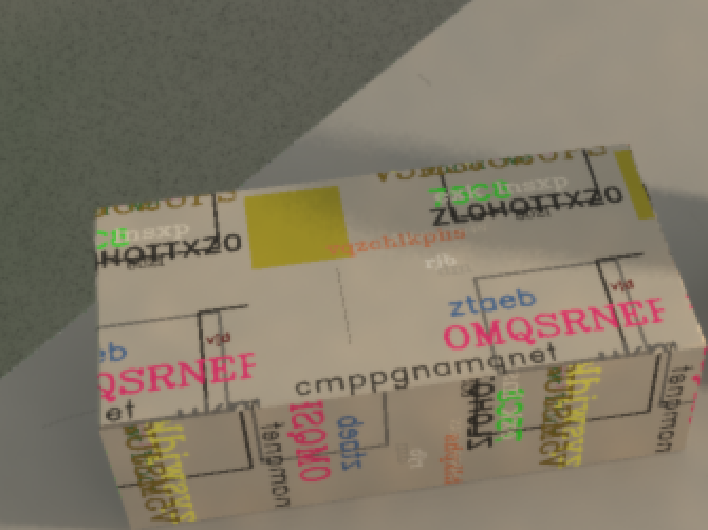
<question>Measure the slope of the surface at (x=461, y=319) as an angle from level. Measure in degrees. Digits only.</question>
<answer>0</answer>
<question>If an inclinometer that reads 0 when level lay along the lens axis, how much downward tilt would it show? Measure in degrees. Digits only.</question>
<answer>46</answer>
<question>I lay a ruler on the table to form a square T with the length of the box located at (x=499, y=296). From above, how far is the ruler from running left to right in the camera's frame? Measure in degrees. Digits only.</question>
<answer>86</answer>
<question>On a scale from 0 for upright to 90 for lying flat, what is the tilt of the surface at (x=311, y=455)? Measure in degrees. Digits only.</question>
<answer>0</answer>
